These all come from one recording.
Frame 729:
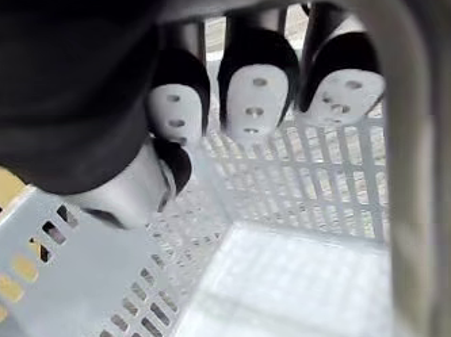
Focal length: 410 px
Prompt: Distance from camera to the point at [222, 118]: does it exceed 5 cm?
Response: yes

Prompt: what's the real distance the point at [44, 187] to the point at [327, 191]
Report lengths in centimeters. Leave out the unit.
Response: 28.5

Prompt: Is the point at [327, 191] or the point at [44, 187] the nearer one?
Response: point at [44, 187]

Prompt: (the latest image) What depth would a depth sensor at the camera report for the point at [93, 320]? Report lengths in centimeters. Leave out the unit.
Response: 27.5

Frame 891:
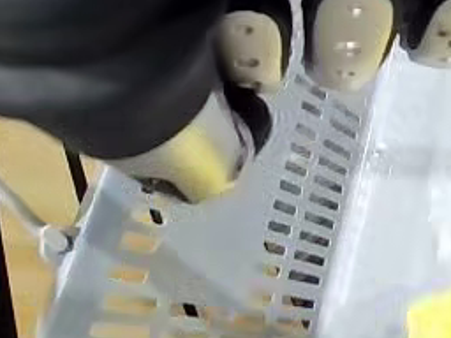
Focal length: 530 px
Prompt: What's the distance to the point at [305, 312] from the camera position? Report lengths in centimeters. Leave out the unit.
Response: 34.6

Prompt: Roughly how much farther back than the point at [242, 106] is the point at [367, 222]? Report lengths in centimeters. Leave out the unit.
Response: 24.9

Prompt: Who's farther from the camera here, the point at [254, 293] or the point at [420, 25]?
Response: point at [254, 293]

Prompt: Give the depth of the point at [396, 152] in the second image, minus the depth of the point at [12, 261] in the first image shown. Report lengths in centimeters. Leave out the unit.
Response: 14.1

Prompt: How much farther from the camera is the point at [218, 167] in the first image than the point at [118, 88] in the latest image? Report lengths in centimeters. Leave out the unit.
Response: 29.3

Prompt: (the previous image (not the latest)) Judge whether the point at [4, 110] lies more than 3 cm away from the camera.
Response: yes

